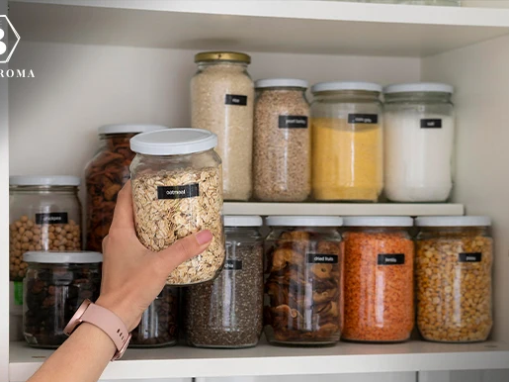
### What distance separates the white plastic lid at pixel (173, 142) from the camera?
1.22 meters.

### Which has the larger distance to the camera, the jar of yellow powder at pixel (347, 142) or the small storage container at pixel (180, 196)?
The jar of yellow powder.

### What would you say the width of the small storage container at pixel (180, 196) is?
0.09 meters.

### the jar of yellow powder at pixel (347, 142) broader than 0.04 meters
Yes.

